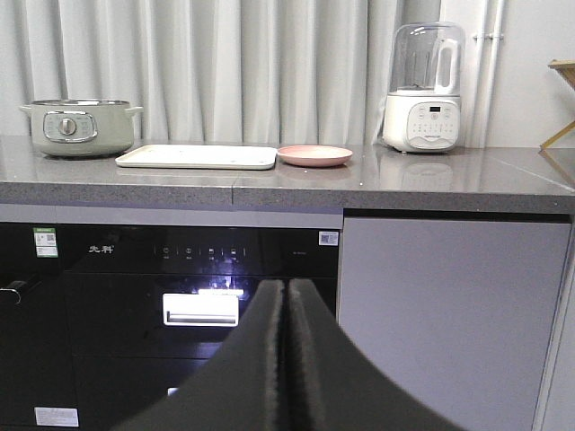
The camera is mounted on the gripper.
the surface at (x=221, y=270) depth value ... 96.1 cm
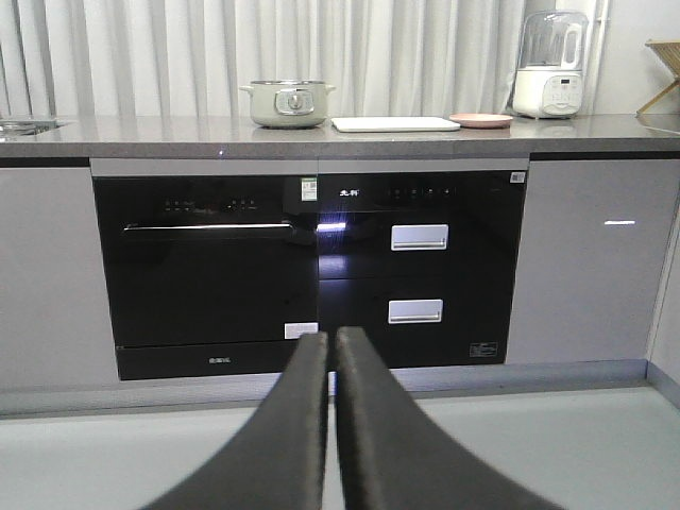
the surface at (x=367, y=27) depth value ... 193.9 cm
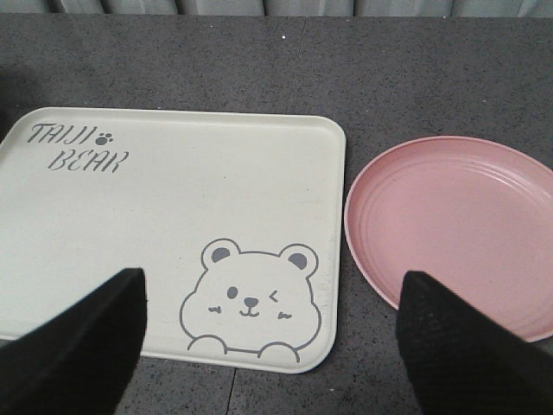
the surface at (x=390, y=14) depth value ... 60.6 cm
